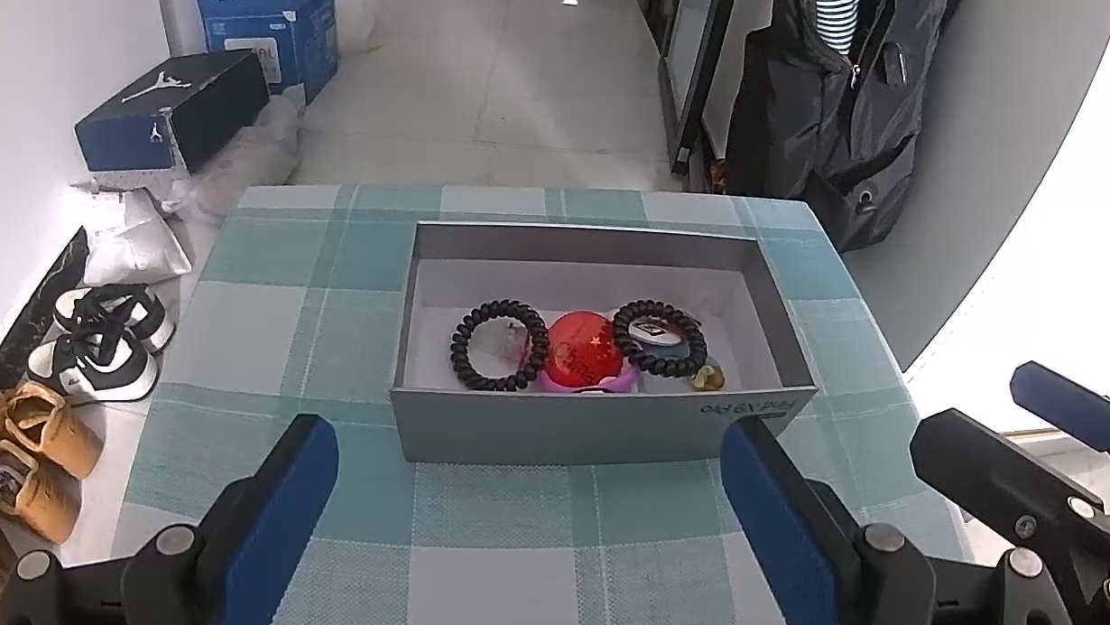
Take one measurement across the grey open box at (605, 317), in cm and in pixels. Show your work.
Real size: about 11.3 cm
Edge pixels: (602, 463), (608, 228)
Size in pixels = sqrt((608 - 602)^2 + (463 - 228)^2) = 235 px
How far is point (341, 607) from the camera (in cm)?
19.1
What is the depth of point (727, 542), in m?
0.225
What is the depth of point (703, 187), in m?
1.027
